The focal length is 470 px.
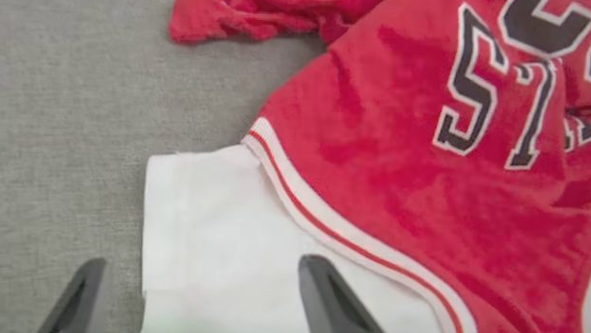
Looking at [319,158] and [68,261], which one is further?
[319,158]

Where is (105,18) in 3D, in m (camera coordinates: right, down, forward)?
(-0.096, -0.075, 0.231)

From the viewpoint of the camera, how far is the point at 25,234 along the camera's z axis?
0.156 meters

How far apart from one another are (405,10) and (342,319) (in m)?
0.169

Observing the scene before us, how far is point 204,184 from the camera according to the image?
18.7 centimetres

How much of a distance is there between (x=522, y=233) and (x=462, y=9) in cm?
10.2

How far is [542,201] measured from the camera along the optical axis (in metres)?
0.237

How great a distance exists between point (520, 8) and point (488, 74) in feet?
0.124

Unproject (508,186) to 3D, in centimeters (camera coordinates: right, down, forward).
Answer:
(9.7, 1.0, 23.8)

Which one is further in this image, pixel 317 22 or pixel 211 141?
pixel 317 22

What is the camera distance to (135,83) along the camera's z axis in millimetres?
212

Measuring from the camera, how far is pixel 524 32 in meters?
0.240

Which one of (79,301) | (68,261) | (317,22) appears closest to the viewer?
(79,301)

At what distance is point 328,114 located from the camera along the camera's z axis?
213 millimetres

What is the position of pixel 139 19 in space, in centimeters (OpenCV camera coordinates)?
(-8.0, -7.6, 23.8)

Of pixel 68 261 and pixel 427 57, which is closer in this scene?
pixel 68 261

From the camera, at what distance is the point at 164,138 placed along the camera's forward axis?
7.89 inches

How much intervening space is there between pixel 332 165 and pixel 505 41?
10.0 cm

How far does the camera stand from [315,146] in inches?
8.27

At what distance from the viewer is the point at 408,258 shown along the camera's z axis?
20.6 centimetres

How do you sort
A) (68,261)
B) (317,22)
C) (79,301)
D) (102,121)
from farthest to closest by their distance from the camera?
(317,22) > (102,121) > (68,261) > (79,301)

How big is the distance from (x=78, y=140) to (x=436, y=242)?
0.521 ft

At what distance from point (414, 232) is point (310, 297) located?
0.421 ft
